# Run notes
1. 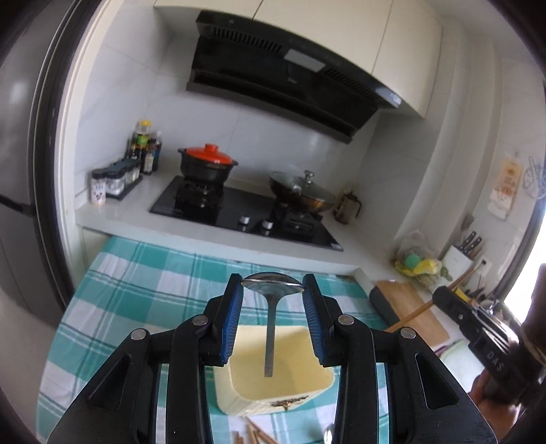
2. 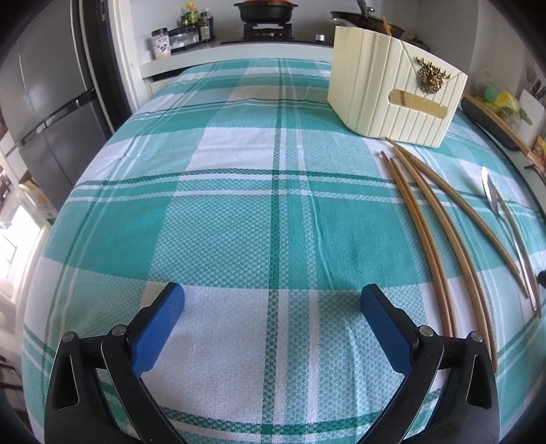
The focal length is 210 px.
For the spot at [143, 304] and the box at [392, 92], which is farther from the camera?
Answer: box at [392, 92]
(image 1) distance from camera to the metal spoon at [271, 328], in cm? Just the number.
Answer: 11.0
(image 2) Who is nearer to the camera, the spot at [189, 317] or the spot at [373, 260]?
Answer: spot at [189, 317]
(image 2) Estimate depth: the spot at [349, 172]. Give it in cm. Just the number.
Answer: 17.1
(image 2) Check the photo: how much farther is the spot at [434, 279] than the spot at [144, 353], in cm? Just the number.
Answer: 4.9
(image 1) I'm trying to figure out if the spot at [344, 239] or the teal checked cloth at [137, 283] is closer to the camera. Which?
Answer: teal checked cloth at [137, 283]
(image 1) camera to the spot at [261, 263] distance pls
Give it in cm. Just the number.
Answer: 66.1
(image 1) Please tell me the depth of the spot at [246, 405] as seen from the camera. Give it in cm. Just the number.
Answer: 20.5
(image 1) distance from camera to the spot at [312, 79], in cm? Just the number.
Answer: 75.4
